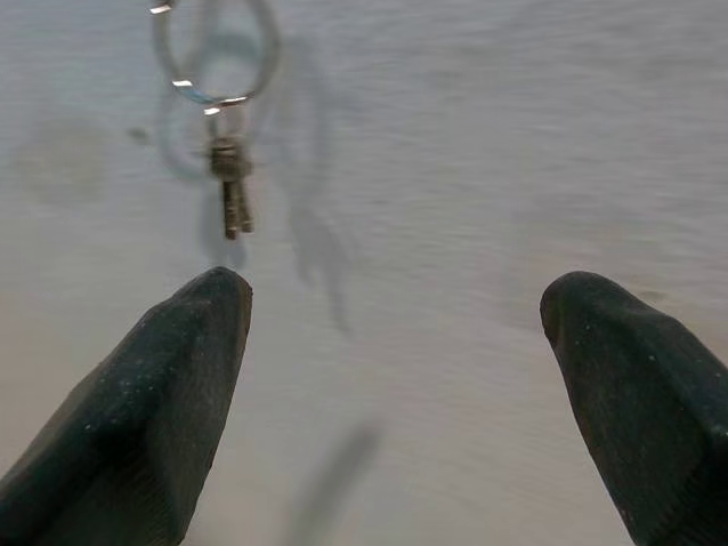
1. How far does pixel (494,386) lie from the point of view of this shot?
0.178 m
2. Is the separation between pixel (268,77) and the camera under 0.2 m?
Yes
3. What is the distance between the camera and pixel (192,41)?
0.161 m
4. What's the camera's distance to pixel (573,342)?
0.091 m
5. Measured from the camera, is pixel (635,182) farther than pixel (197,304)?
Yes
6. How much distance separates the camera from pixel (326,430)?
0.243 m
